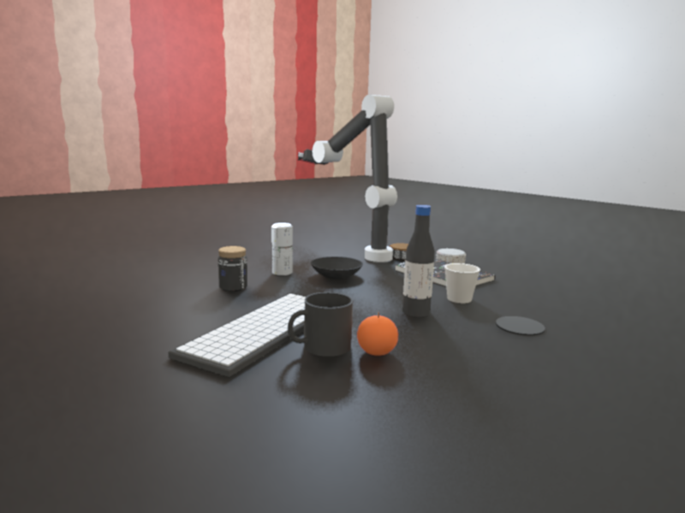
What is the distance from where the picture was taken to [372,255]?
147.5 centimetres

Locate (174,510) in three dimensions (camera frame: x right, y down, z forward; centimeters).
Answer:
(-17.0, 25.7, 50.4)

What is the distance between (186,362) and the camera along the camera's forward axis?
31.93 inches

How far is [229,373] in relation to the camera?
76.9cm

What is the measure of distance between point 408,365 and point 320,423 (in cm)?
22.4

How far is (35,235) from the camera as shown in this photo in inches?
66.93

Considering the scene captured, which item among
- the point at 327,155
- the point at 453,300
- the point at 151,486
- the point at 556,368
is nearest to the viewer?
the point at 151,486

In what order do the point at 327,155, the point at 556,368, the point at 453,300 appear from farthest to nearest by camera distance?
the point at 327,155 > the point at 453,300 > the point at 556,368

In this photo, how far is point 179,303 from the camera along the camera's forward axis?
42.79 inches

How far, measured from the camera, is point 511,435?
0.645m

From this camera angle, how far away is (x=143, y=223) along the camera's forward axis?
6.425 ft

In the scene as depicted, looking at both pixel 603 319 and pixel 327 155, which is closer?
pixel 603 319

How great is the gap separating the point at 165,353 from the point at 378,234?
778 millimetres

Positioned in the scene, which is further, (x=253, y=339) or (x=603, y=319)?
(x=603, y=319)

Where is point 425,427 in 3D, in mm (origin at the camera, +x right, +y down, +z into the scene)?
(109, 226, 658)

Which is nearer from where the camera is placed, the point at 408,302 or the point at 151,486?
the point at 151,486

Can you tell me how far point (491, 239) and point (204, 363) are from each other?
52.02 inches

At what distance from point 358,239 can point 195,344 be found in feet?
3.286

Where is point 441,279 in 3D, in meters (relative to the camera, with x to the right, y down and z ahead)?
(0.253, 0.058, 1.274)

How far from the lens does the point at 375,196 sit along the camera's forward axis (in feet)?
4.709

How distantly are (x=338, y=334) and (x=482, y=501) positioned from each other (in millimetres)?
380

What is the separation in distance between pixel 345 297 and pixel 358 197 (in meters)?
2.065

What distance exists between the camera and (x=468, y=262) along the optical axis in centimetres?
150.2
